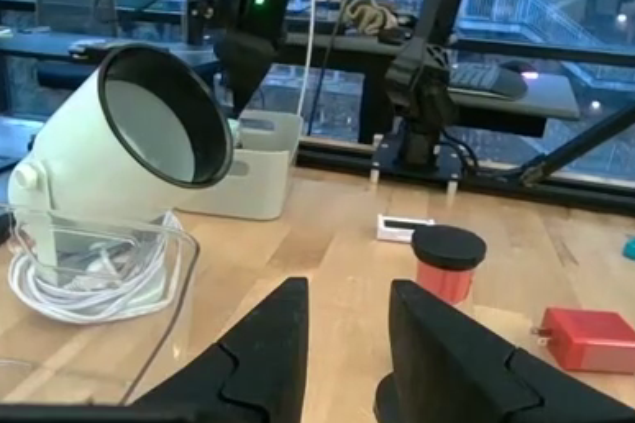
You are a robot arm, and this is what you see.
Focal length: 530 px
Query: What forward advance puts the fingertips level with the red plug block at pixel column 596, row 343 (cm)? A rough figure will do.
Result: ~22 cm
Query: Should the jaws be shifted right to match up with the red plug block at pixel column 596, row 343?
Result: Yes
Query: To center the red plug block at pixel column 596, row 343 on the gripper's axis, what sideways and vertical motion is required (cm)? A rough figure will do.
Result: Right: 20 cm / down: 16 cm
